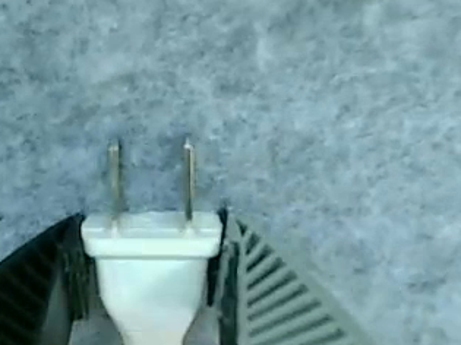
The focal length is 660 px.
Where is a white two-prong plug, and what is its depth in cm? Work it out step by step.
Pixel: (150, 255)
Edge pixels: (95, 262), (203, 290)
Size in pixels = sqrt((203 - 95)**2 + (290 - 262)**2) = 112 px
Physical size ~ 2.0 cm
Depth = focal length * physical size / size in pixels = 660 * 2.0 / 112 = 11.8 cm
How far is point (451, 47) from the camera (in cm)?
10.3
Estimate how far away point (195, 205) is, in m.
0.117
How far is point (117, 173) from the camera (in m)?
0.113
